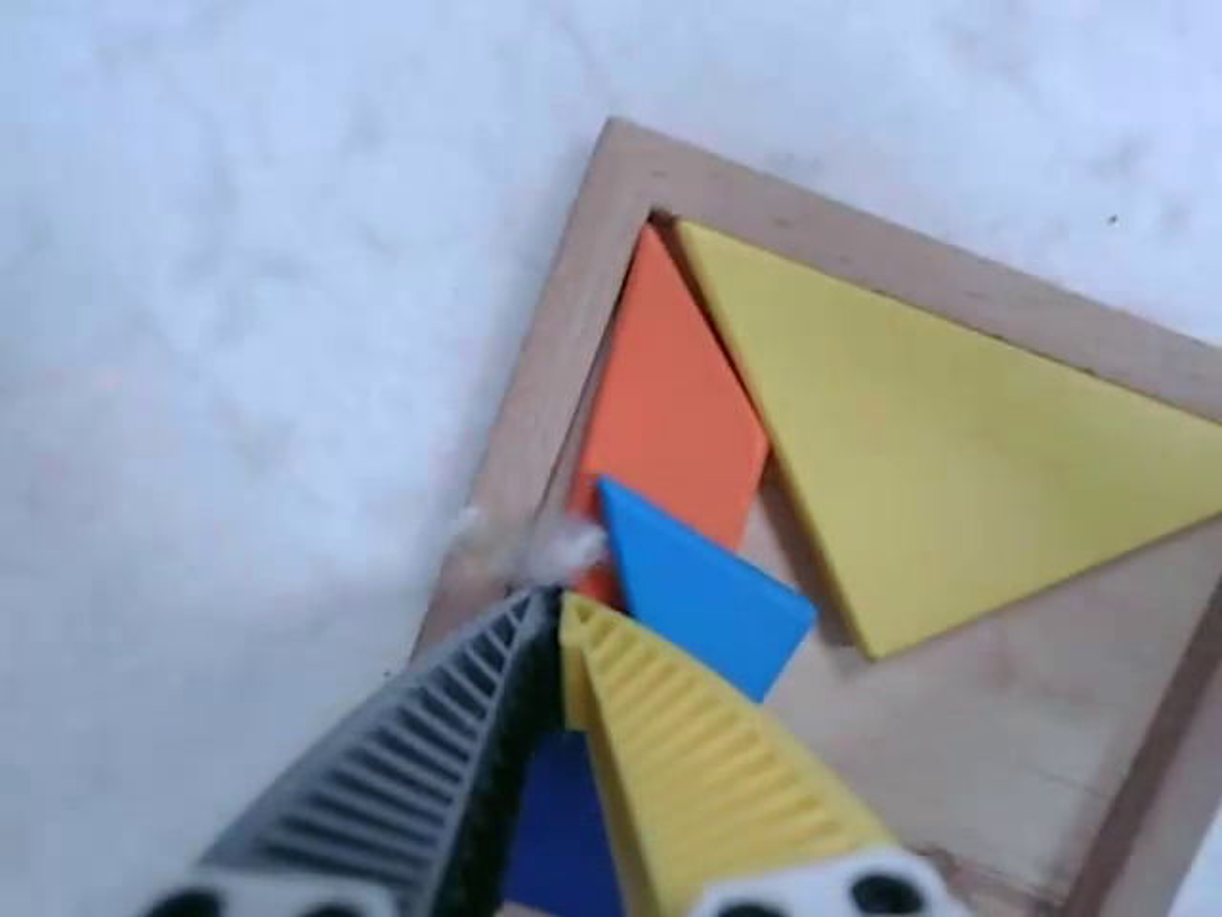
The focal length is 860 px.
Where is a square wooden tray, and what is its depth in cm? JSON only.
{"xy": [1037, 749], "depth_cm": 13.2}
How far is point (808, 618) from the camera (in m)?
0.119
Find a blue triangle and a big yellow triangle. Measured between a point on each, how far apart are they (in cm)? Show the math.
Blue triangle: pixel (690, 591), depth ≈ 11.8 cm
Big yellow triangle: pixel (965, 469), depth ≈ 12.0 cm
Gap across the image ≈ 4.2 cm
Depth gap = 12.0 - 11.8 = 0.2 cm
Distance = sqrt(gap across the image^2 + depth gap^2) = sqrt(4.2^2 + 0.2^2) = 4.2 cm
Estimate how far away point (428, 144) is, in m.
0.124
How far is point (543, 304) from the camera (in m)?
0.118
